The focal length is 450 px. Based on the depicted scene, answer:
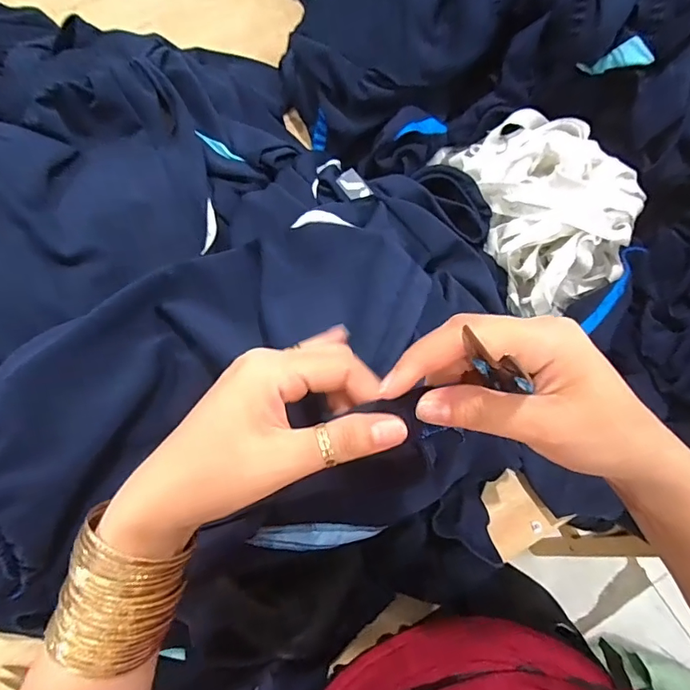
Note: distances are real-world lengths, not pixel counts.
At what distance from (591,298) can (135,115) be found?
56.0 cm

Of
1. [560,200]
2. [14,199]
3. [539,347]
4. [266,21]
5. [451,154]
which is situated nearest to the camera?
[539,347]

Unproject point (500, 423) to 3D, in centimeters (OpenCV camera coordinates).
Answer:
(6.7, 3.4, 19.5)

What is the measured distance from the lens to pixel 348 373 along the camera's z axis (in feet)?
0.701

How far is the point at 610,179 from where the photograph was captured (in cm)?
47.9

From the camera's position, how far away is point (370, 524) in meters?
0.411

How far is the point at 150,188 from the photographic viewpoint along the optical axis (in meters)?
0.485

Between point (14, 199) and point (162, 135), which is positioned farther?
point (162, 135)

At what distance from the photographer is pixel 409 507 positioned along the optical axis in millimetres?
426

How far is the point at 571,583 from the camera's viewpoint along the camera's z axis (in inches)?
46.73

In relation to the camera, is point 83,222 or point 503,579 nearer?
point 83,222

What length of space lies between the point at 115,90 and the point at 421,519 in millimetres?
559

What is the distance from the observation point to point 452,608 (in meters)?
0.476

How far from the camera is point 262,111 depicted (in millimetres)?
630

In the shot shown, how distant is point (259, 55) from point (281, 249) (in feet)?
1.552

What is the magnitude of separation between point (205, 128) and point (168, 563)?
0.492 metres

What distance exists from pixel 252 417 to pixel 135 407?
207 millimetres

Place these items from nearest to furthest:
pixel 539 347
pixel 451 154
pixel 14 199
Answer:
pixel 539 347 → pixel 14 199 → pixel 451 154

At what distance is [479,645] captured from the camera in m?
0.374

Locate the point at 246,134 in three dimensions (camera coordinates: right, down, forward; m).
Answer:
(-0.121, -0.260, 0.560)

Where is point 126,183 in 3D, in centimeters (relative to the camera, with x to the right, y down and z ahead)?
(-23.1, -17.0, 48.0)

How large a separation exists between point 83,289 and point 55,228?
0.065m

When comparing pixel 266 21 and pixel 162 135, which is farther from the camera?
pixel 266 21
